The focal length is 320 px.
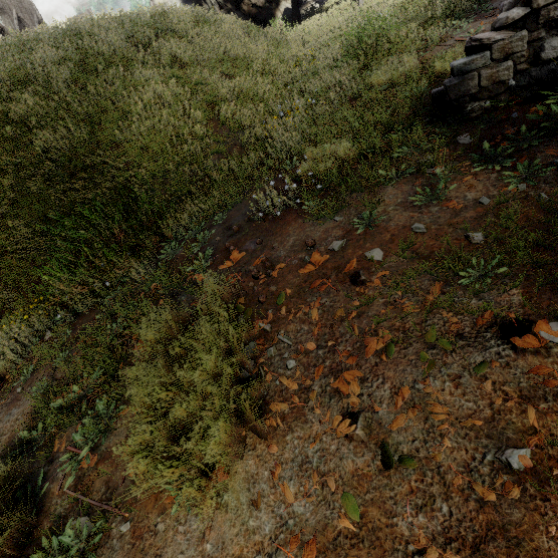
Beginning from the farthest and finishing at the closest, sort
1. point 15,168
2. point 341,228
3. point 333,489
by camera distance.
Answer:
point 15,168
point 341,228
point 333,489

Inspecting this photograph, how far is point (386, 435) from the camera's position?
1.30 metres

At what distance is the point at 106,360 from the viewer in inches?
93.6

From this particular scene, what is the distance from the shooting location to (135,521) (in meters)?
1.52

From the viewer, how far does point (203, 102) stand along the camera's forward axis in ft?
15.8

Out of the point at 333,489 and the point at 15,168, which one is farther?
the point at 15,168

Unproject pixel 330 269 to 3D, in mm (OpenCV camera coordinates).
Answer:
(340, -59, 2118)

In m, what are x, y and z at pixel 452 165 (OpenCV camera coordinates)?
(1.23, -0.80, 2.31)

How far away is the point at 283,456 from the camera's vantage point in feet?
4.66

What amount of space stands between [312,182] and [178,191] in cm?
194

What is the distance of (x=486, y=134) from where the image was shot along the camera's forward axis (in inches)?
94.0

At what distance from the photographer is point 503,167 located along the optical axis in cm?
207

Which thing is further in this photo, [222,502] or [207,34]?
[207,34]

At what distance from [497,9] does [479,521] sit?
549 centimetres

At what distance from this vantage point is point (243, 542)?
125 centimetres

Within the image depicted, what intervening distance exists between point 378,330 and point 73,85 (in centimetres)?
508

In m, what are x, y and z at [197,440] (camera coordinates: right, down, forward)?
(-0.41, 0.82, 1.59)

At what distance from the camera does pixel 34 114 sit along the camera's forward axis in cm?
447

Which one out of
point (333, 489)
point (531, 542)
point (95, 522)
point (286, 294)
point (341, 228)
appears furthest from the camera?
point (341, 228)

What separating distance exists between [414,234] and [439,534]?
1.51 m

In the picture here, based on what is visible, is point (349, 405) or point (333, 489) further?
point (349, 405)

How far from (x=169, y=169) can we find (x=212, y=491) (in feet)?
11.8

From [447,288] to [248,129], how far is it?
3865 mm
